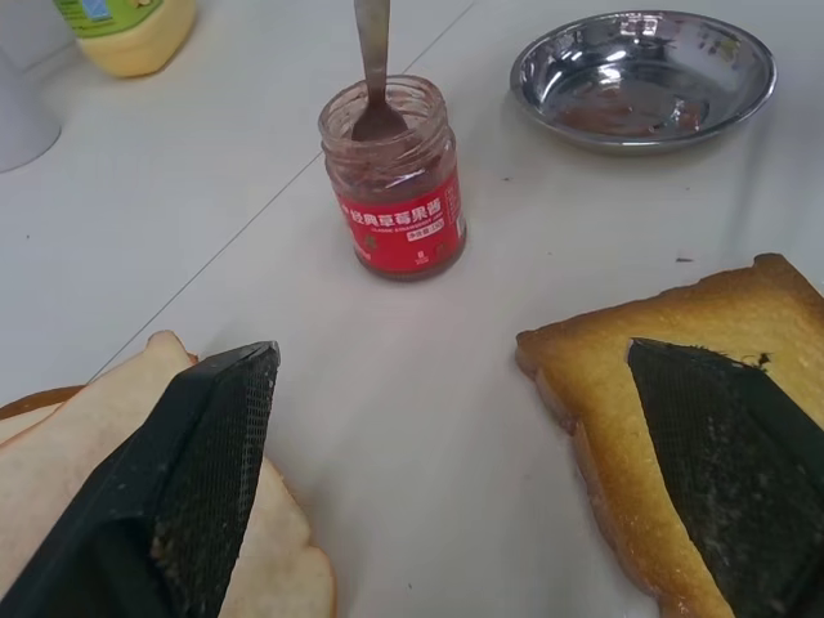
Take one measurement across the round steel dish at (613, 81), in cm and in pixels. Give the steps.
True size ≈ 13.9 cm
Edges: (510, 81), (775, 81)
Apparent size = 775 − 510 = 265 px
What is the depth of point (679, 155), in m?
0.27
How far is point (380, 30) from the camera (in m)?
0.18
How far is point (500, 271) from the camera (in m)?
0.24
